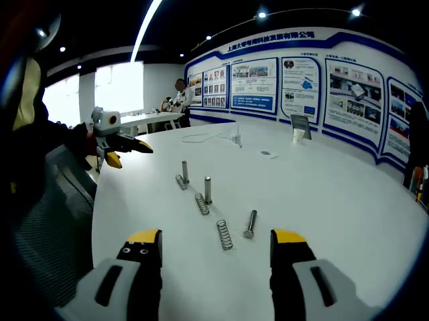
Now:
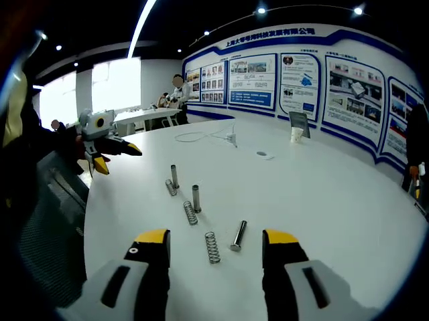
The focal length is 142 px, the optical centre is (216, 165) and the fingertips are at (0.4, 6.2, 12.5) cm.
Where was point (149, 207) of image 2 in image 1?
[159, 200]
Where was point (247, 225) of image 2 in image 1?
[257, 215]
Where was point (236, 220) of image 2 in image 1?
[247, 210]
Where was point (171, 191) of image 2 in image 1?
[181, 185]
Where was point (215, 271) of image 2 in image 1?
[227, 257]
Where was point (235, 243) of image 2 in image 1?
[248, 230]
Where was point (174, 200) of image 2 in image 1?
[185, 194]
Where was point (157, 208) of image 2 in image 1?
[168, 201]
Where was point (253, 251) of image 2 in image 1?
[264, 238]
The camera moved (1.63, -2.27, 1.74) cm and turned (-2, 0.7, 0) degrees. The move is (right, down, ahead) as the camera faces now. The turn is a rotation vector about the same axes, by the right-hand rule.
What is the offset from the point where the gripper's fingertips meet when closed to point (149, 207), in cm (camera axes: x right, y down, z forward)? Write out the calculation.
Same point in image 1: (159, 200)
Lens distortion: too large to triangulate
Estimated depth ≈ 25.7 cm
Right of the camera ≈ -13.9 cm
Down from the camera ≈ 8.7 cm
Offset = (right, down, depth) − fingertips = (-13.9, 8.7, 25.7) − (0.4, 6.2, 12.5) = (-14.3, 2.5, 13.2) cm
Between the fingers? no
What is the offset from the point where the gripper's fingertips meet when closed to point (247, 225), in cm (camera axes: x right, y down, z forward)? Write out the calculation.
Same point in image 1: (257, 215)
Lens distortion: too large to triangulate
Estimated depth ≈ 22.9 cm
Right of the camera ≈ 5.4 cm
Down from the camera ≈ 10.7 cm
Offset = (right, down, depth) − fingertips = (5.4, 10.7, 22.9) − (0.4, 6.2, 12.5) = (5.0, 4.5, 10.4) cm
Between the fingers? no
